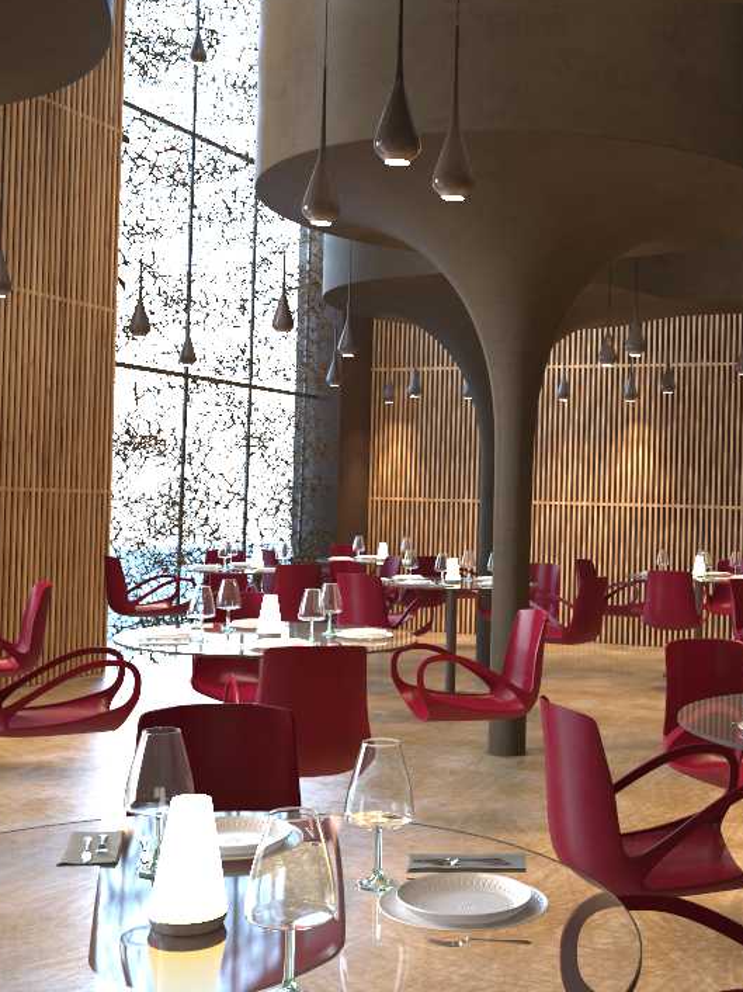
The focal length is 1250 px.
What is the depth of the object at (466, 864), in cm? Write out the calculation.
Endpoints: (409, 862), (525, 862)
Physical span ≈ 25.4 cm
Span in pixels = 525 − 409 = 116 px
Distance = focal length × physical span ÷ span in pixels = 1250 × 25.4 ÷ 116 = 273.7 cm
